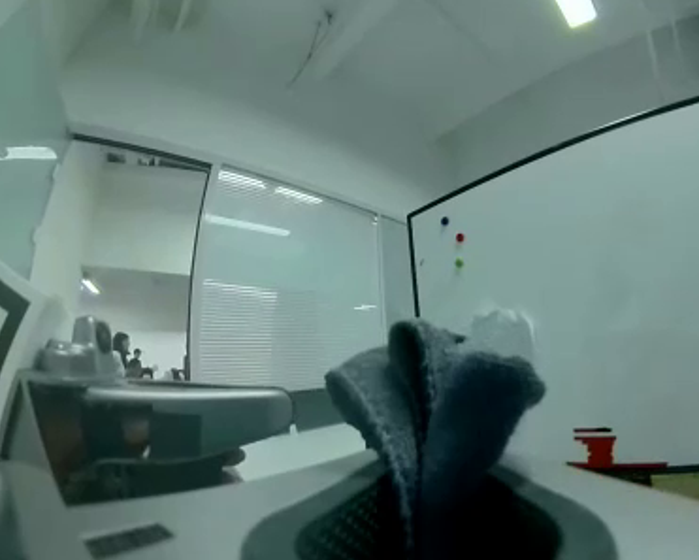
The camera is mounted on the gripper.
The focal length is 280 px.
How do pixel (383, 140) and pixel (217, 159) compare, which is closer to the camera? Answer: Pixel (217, 159)
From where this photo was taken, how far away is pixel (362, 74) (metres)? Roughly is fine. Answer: Around 2.5 metres
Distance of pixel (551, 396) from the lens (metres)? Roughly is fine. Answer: Around 0.5 metres
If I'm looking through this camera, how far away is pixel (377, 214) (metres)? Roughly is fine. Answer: Around 2.4 metres
